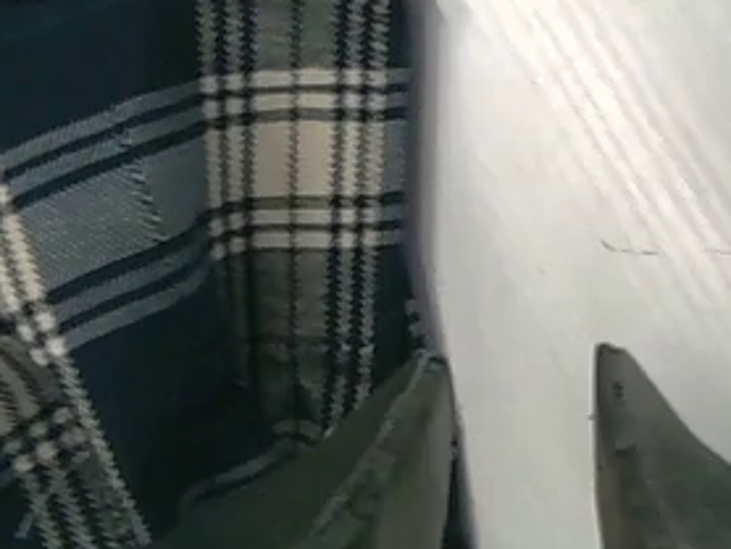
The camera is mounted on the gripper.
1. depth from camera for the spot at pixel <180, 132>
Approx. 217 millimetres.
2. depth from camera for the spot at pixel <127, 295>
Approx. 218 millimetres.
3. depth from camera for the spot at pixel <117, 263>
Approx. 217 millimetres.
4. depth from camera for the spot at pixel <248, 48>
Approx. 216 millimetres.
